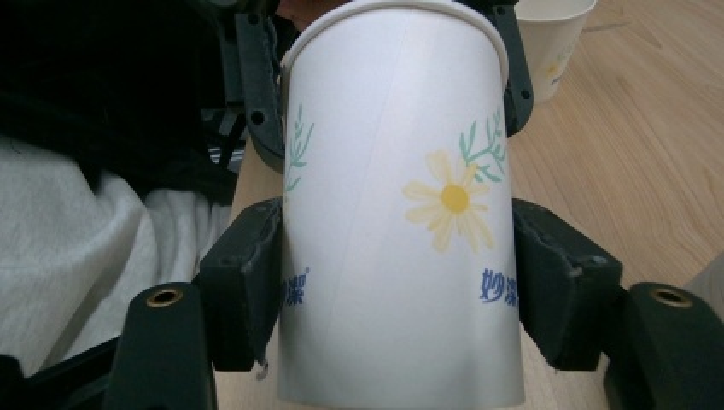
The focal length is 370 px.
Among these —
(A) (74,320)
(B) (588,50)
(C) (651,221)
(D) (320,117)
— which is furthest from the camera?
(B) (588,50)

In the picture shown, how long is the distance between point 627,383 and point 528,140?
0.883 feet

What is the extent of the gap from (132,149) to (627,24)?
482mm

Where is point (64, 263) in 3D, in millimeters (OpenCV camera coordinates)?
(-168, 34, 208)

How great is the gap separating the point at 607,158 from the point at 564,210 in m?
0.064

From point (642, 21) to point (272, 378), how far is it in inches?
18.70

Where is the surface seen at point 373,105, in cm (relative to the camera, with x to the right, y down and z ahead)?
(0.3, -2.1, 8.0)

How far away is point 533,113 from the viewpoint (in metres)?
0.318

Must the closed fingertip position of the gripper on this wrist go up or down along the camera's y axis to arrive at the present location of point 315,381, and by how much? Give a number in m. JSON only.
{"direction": "down", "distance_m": 0.028}

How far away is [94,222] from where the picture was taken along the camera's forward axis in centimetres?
24.7

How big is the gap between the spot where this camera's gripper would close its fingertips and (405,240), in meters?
0.040

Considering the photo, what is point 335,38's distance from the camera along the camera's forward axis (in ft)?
0.285

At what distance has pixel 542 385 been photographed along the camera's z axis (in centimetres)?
19.1

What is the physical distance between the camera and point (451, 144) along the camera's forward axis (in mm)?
78

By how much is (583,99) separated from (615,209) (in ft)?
0.392

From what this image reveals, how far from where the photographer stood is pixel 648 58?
13.37 inches

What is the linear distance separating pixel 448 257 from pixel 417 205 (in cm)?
1.2

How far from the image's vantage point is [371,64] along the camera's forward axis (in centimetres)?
8.2

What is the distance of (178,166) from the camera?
1.073ft

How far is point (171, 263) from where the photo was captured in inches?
10.60

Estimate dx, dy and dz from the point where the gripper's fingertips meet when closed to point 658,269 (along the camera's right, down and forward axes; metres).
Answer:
(0.168, 0.032, 0.106)

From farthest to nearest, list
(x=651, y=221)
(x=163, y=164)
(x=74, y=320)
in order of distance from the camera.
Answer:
(x=163, y=164), (x=651, y=221), (x=74, y=320)

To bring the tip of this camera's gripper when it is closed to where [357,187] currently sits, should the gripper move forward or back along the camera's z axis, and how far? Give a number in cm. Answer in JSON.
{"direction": "back", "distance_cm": 3.6}

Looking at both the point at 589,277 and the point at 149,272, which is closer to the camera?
the point at 589,277

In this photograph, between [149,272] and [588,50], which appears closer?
[149,272]

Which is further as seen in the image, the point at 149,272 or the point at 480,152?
the point at 149,272

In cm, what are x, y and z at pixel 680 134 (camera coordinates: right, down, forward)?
(24.2, -5.3, 27.9)
